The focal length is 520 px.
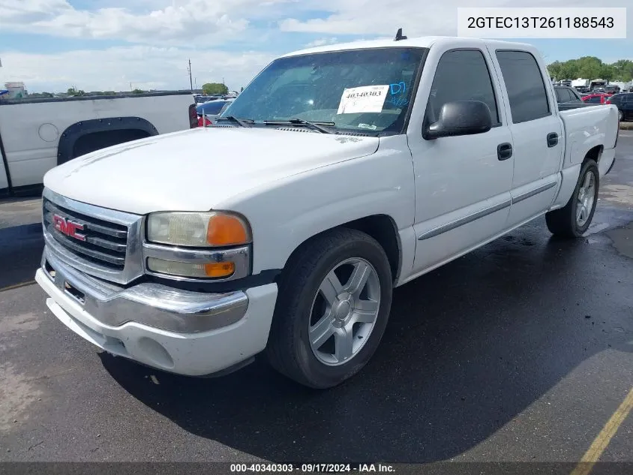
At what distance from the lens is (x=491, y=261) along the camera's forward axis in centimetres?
503

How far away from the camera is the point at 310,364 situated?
8.81 ft

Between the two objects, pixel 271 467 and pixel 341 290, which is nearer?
pixel 271 467

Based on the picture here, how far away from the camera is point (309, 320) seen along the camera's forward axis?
2.61m

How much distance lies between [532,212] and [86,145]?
15.4 ft

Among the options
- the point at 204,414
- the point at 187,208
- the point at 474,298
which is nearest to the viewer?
the point at 187,208

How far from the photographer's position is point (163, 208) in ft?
7.41

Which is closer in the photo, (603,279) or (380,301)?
(380,301)

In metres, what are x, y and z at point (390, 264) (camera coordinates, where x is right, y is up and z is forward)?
(0.46, -0.17, 3.24)

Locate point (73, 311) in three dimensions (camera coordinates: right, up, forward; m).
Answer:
(-1.22, -0.37, 2.62)

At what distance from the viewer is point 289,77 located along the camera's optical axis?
3.94 m

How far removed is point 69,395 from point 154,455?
800mm

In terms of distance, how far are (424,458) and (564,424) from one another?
2.57 feet

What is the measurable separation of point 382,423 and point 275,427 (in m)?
0.54

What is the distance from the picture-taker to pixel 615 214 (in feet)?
22.8

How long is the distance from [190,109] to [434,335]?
170 inches

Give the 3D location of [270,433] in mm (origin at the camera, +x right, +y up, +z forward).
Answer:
(-228, -969, 2584)

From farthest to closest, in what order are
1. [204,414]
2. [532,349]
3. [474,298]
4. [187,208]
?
1. [474,298]
2. [532,349]
3. [204,414]
4. [187,208]

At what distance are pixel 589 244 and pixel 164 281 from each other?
4808 millimetres

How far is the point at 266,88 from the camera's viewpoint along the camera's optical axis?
4.07 meters

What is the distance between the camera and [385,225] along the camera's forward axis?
121 inches

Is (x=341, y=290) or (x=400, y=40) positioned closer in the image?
(x=341, y=290)

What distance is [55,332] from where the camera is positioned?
3.68m
